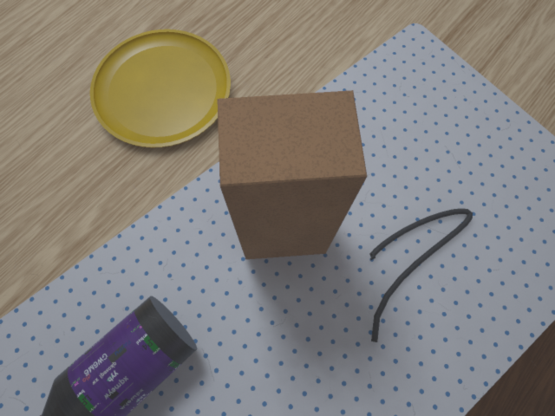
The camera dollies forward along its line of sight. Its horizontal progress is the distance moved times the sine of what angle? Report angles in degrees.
19
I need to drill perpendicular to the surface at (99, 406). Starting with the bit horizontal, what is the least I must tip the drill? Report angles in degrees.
60
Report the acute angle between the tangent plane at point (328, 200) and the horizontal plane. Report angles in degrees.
90
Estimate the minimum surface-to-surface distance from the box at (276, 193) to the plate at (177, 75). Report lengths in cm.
9
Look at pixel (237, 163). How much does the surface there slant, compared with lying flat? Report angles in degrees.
0
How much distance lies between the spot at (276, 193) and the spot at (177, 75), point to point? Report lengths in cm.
28
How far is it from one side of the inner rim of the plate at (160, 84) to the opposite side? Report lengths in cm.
14
